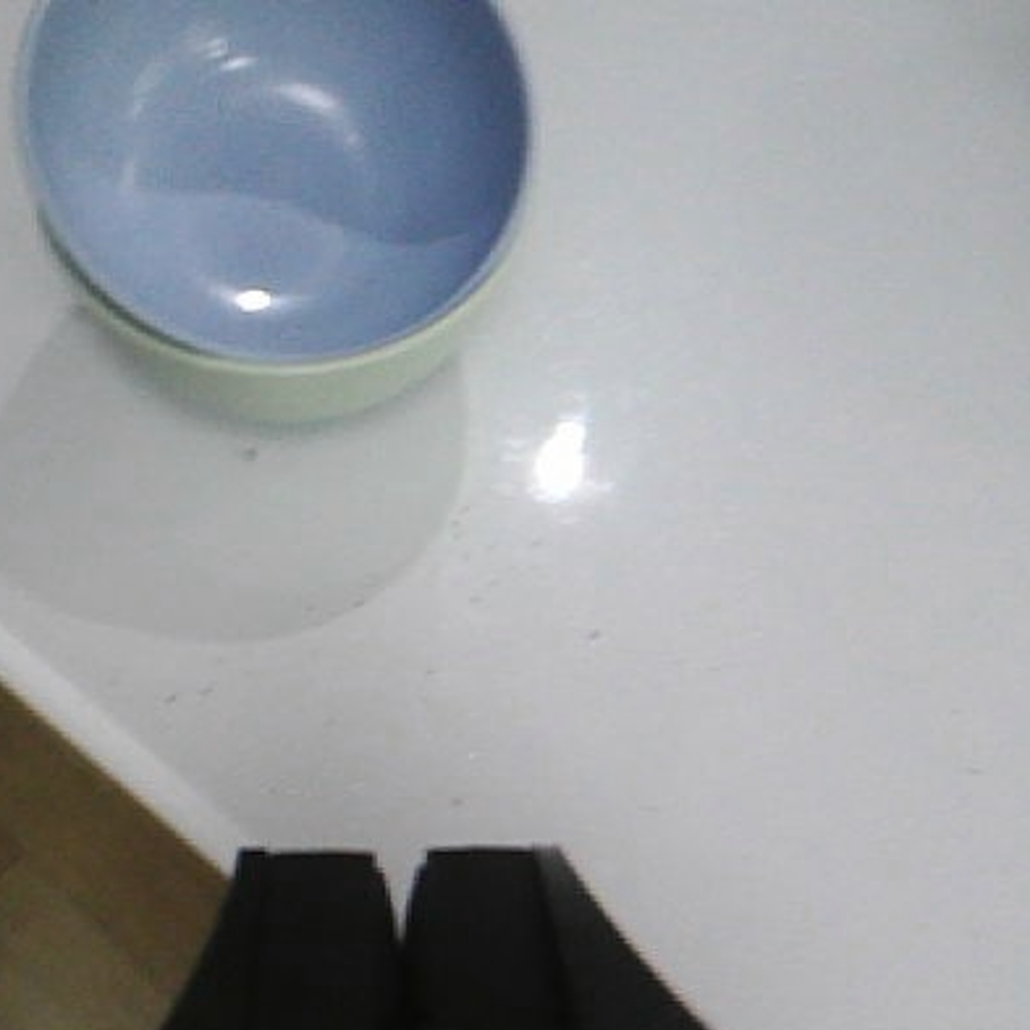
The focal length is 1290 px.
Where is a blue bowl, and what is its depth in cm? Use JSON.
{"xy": [284, 182], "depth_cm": 39.2}
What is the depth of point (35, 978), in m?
1.079
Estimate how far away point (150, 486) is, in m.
0.373
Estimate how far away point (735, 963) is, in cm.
31.9
